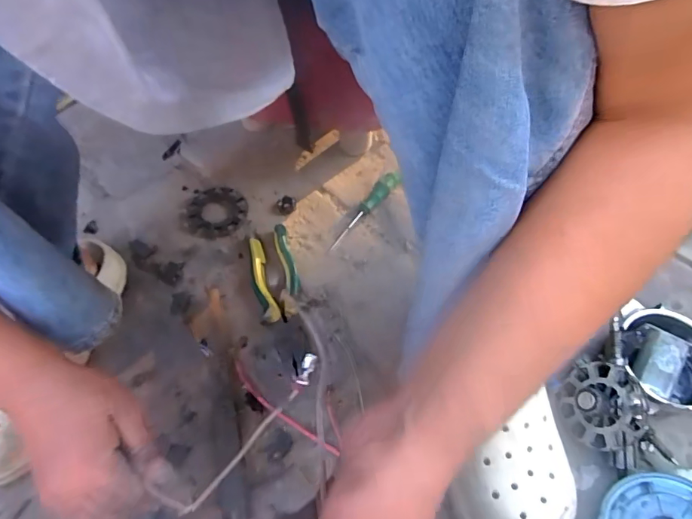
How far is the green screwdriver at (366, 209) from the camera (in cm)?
60.6
